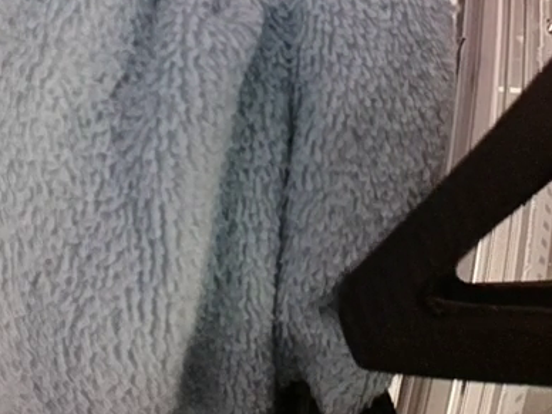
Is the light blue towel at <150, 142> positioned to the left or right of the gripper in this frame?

left

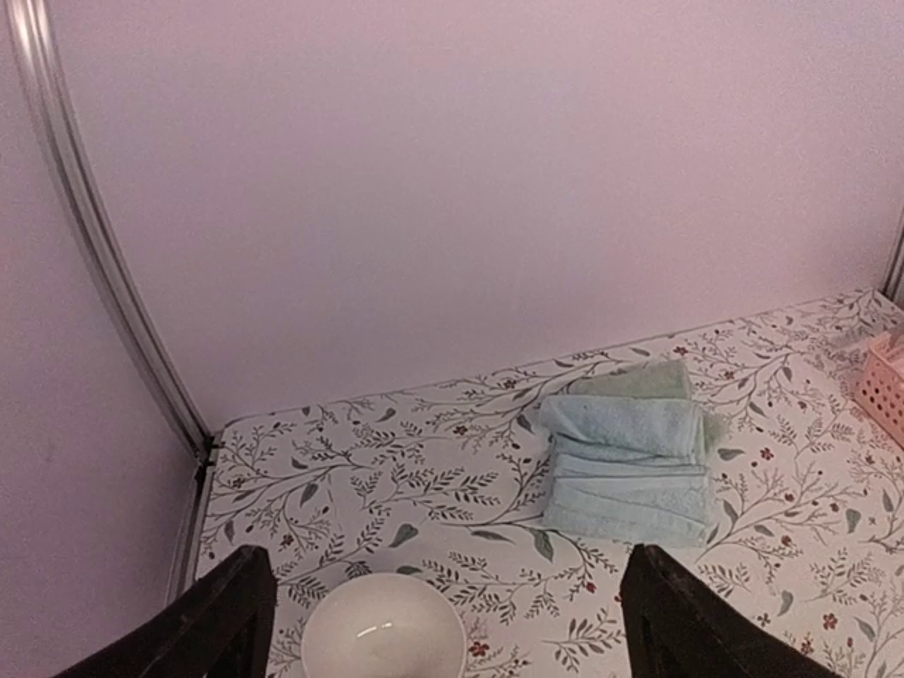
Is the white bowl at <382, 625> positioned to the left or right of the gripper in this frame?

left

